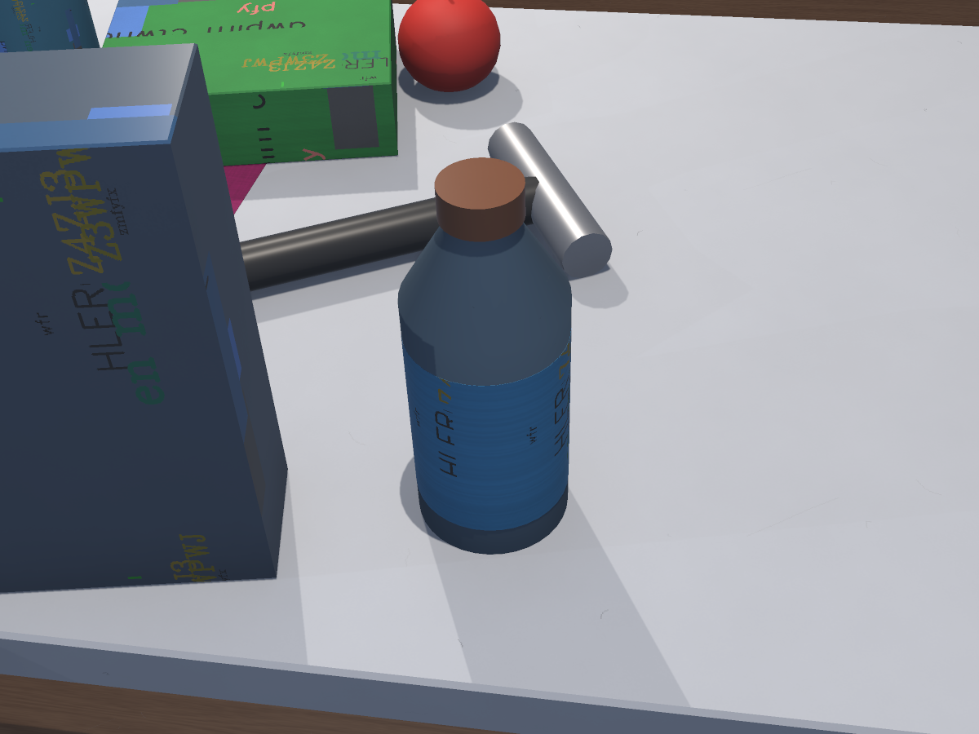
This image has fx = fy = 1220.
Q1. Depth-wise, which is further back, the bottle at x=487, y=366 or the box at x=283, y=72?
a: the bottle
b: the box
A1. b

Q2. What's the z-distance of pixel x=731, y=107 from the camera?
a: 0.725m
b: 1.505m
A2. a

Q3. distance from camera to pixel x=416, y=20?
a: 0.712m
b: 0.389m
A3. a

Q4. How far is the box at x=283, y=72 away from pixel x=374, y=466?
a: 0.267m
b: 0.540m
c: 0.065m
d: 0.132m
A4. a

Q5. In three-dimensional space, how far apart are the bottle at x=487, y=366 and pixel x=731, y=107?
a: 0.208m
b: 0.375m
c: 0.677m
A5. b

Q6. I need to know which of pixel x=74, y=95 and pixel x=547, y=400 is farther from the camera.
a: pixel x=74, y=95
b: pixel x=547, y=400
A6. b

